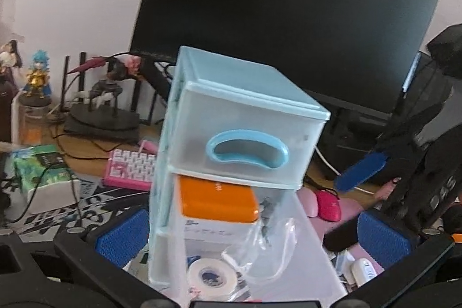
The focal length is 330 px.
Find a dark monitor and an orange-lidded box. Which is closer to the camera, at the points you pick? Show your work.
Dark monitor: pixel (283, 9), depth ~ 56.8 cm
Orange-lidded box: pixel (217, 205), depth ~ 33.2 cm
Compare the depths: 33.2 < 56.8
Closer to the camera: orange-lidded box
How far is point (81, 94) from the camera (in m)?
0.78
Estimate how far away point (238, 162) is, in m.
0.36
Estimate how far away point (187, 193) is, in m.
0.33
